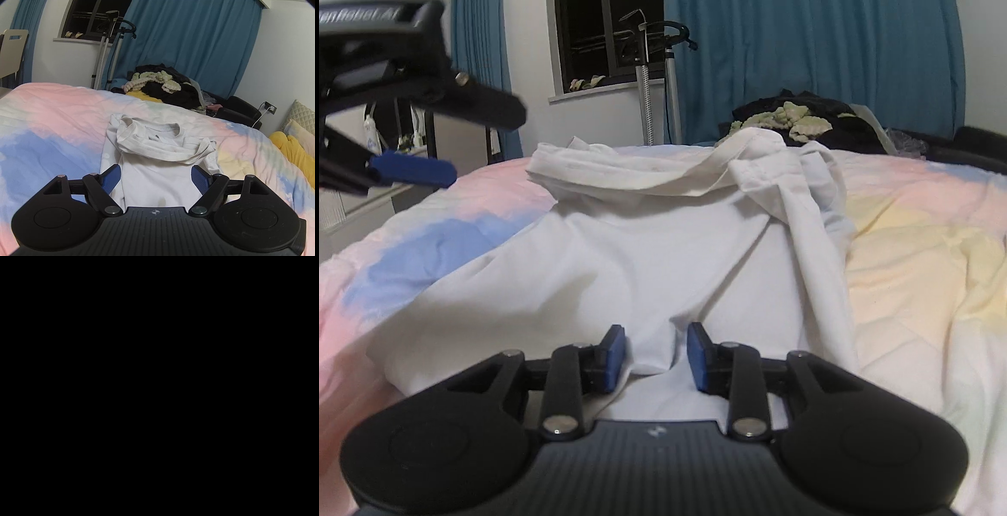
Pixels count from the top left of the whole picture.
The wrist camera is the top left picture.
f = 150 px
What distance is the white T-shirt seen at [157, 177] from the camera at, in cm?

25.2 centimeters

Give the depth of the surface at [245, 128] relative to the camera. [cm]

81.7 centimeters

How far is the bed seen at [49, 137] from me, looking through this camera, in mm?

266 millimeters

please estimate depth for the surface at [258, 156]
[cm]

54.8 centimeters

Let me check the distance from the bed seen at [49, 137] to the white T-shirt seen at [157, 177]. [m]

0.249 meters

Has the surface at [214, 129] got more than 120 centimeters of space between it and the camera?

No

